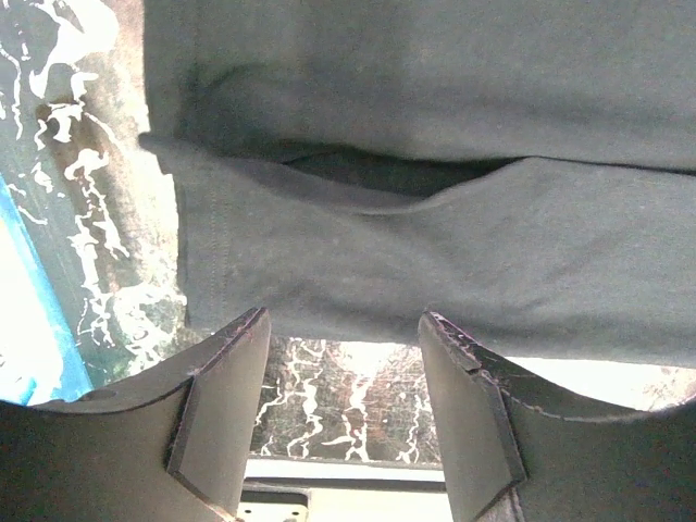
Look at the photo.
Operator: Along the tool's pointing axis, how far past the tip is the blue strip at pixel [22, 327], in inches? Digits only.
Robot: 0.8
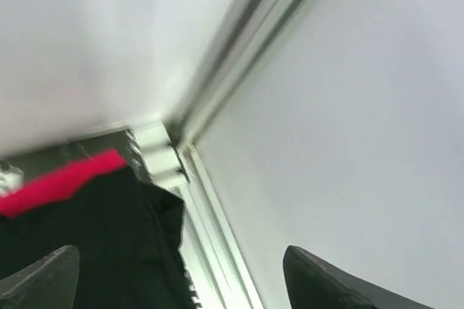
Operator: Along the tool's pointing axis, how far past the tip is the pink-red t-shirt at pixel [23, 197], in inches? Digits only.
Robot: 4.4
